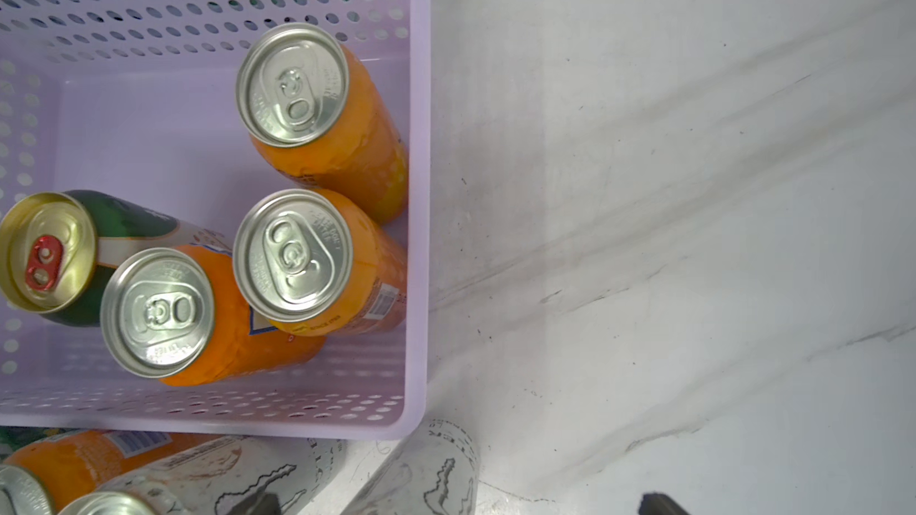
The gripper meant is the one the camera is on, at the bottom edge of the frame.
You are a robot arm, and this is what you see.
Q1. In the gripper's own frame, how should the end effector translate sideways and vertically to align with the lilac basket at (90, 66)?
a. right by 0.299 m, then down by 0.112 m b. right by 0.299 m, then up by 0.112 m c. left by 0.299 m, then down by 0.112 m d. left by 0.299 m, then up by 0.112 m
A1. d. left by 0.299 m, then up by 0.112 m

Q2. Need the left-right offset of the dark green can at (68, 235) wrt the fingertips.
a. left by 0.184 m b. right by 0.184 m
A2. a. left by 0.184 m

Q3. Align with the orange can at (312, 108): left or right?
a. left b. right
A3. a. left

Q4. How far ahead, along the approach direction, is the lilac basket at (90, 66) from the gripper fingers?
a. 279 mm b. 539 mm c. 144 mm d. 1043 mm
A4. a. 279 mm

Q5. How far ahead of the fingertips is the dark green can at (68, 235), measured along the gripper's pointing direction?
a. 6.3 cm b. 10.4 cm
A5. b. 10.4 cm

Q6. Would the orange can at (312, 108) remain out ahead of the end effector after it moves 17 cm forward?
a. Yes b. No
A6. b. No

